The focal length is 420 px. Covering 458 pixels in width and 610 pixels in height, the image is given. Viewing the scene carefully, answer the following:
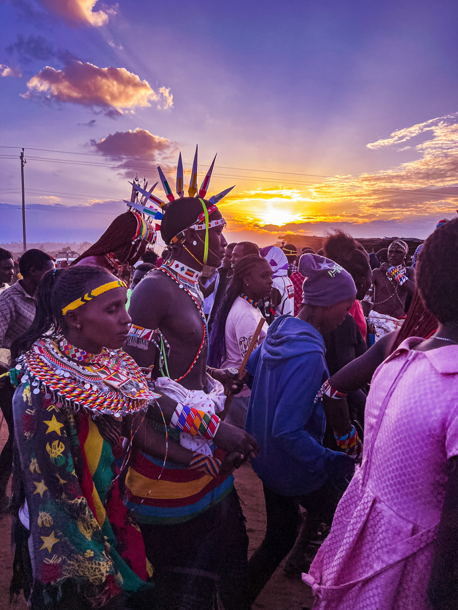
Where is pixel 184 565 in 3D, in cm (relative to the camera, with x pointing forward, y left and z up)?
(209, 22, -130)

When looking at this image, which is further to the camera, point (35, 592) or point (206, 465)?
point (206, 465)

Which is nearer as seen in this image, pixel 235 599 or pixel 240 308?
pixel 235 599

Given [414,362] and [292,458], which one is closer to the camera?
[414,362]

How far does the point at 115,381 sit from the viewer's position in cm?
177

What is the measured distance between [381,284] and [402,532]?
6253mm

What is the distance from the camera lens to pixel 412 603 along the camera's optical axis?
3.88 ft

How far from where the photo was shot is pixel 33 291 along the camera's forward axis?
4.21 meters

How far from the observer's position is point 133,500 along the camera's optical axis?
213 cm

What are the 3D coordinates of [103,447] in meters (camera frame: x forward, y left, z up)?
(1.70, 0.51, -0.58)

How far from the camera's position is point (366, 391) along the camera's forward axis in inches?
160

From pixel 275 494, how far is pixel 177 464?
795 millimetres

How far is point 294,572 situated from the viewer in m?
3.39

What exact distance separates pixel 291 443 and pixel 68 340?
1319 millimetres

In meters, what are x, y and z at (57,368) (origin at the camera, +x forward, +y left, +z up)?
(1.62, 0.67, -0.25)

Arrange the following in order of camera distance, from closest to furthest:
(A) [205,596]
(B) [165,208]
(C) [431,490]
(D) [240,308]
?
(C) [431,490] < (A) [205,596] < (B) [165,208] < (D) [240,308]

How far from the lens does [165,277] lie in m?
2.60

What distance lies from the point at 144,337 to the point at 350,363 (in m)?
1.14

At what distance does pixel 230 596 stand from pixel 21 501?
1.38 meters

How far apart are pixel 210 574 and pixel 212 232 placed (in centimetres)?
199

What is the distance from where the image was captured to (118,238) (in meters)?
3.28

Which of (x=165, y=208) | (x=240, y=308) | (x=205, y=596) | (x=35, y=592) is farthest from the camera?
(x=240, y=308)

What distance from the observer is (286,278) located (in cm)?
649
